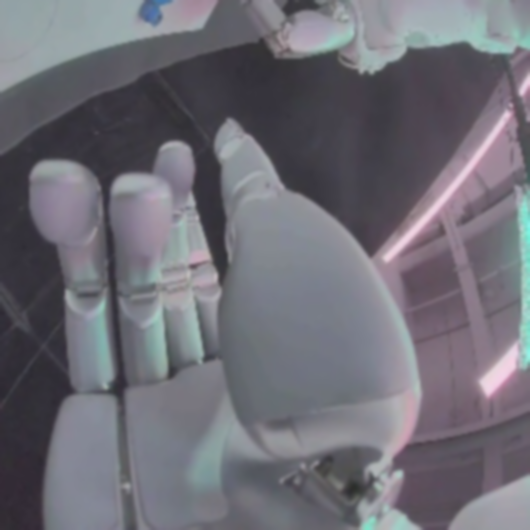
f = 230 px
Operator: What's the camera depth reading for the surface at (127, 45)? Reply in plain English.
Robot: Its depth is about 19 cm.
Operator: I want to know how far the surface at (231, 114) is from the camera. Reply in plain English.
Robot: I'd estimate 76 cm.
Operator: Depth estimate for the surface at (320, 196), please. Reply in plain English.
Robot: Approximately 98 cm.
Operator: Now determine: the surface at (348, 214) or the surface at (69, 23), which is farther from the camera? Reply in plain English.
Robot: Looks like the surface at (348, 214).
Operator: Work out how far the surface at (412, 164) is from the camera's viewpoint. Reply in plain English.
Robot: Depth: 89 cm.
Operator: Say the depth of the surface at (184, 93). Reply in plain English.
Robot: I'd estimate 70 cm.
